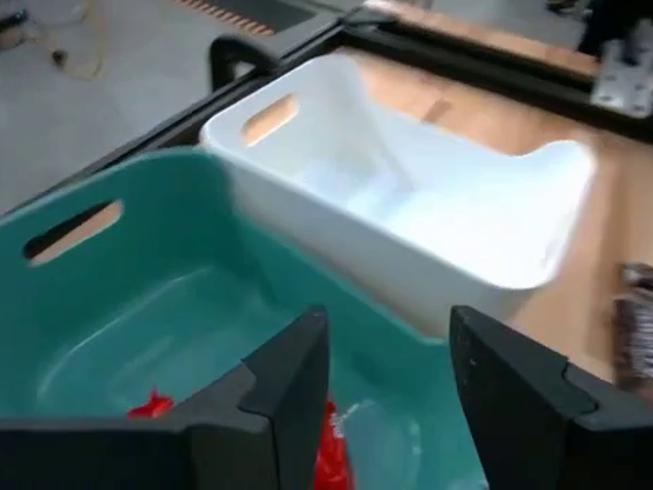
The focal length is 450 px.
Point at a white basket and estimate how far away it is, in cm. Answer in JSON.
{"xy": [436, 216], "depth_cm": 32.5}
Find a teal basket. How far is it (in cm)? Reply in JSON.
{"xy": [47, 336], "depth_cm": 21.5}
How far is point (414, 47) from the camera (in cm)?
49.2
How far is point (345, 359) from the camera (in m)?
0.234
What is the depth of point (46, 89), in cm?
196.3
